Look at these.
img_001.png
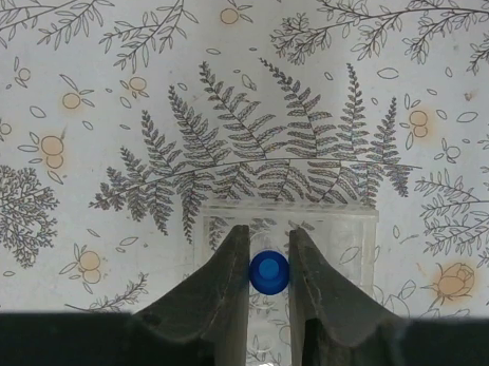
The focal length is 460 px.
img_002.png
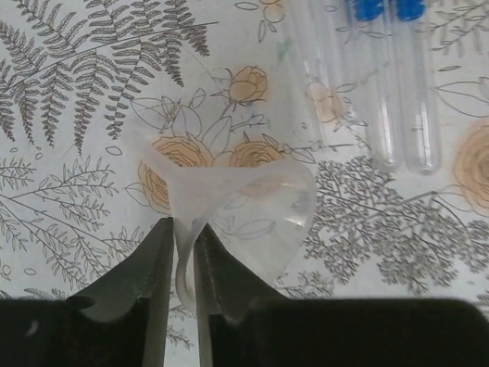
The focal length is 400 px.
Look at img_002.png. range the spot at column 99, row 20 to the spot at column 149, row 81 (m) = 0.04
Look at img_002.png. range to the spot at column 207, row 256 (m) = 0.10
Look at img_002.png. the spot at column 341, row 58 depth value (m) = 0.19
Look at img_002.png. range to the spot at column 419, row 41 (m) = 0.18
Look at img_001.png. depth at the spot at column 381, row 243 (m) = 0.22
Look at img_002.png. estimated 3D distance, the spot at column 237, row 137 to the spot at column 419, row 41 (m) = 0.09
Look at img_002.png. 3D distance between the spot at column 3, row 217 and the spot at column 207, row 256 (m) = 0.17
